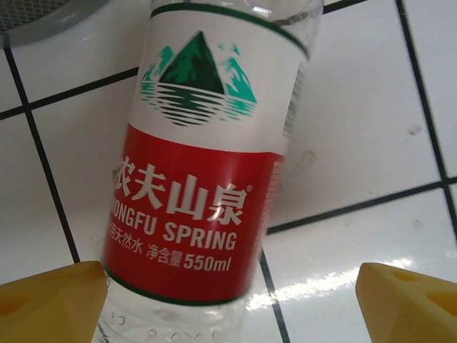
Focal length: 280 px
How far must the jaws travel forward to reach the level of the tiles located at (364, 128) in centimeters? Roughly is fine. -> 7
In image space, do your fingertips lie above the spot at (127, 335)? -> yes
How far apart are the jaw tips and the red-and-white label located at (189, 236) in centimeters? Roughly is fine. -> 2
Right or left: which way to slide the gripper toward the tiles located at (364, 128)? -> right
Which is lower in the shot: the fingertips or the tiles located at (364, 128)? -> the fingertips
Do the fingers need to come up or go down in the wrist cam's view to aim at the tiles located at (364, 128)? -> up
